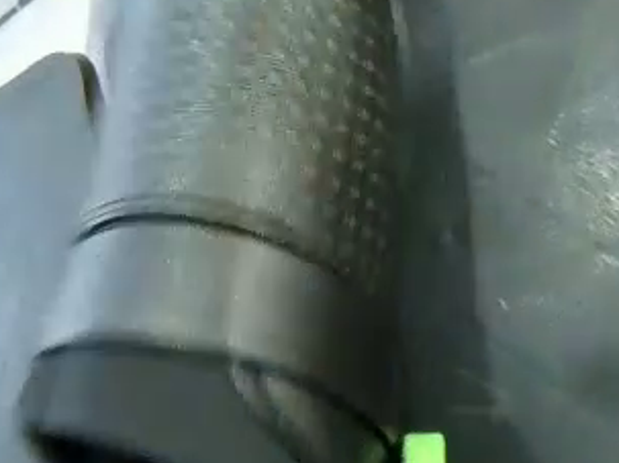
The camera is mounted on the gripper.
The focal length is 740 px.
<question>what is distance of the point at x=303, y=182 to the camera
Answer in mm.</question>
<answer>137</answer>
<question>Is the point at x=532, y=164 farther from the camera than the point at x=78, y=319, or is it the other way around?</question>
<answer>point at x=532, y=164</answer>
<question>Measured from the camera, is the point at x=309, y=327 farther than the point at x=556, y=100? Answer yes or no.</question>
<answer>no</answer>
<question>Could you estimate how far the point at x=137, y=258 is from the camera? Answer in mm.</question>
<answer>124</answer>
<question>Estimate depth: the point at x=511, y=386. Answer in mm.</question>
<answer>202</answer>
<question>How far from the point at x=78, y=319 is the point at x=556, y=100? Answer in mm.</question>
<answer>144</answer>
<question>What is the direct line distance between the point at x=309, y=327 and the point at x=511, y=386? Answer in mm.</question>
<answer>100</answer>
